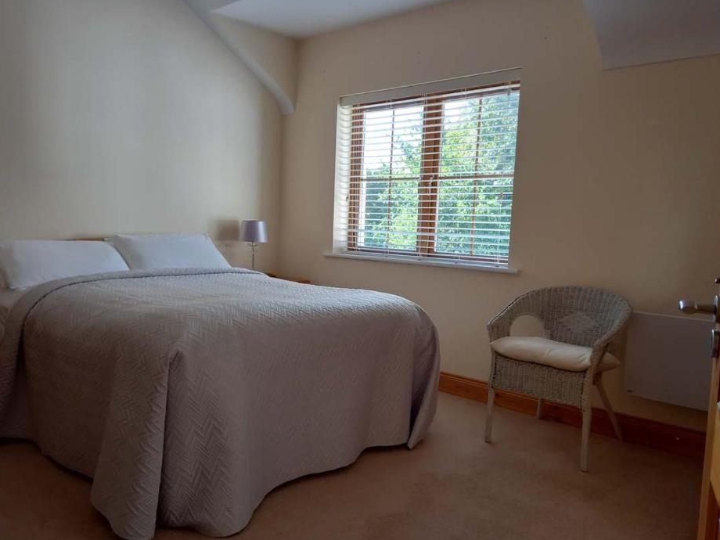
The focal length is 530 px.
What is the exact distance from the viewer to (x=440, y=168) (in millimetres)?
3617

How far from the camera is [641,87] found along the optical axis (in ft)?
8.89

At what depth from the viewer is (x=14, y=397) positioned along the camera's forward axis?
7.70ft

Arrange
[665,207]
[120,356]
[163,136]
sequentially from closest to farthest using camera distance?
[120,356]
[665,207]
[163,136]

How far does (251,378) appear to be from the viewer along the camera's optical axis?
1.90 m

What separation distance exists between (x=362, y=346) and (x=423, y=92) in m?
2.08

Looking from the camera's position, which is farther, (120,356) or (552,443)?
(552,443)

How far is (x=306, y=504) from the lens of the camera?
1.98 metres

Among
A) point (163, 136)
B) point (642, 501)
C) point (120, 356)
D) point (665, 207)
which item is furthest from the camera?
point (163, 136)

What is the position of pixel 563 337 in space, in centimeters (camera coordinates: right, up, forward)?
(110, -37, 286)

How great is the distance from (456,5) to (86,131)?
96.8 inches

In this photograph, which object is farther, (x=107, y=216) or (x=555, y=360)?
(x=107, y=216)

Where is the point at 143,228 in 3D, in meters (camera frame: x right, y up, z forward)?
(-1.48, 0.28, 3.64)

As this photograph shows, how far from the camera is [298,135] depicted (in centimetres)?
442

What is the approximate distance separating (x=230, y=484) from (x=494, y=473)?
1.19 m

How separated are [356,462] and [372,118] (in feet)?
8.52

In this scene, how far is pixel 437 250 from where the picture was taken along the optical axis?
368 cm

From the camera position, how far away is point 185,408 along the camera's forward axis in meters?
1.70

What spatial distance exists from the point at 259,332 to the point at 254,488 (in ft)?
1.84

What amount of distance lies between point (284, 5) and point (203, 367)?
2.85 meters

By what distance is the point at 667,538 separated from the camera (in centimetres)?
186

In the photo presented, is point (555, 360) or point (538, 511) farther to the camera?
point (555, 360)

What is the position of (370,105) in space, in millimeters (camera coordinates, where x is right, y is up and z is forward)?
(80, 1236, 4015)
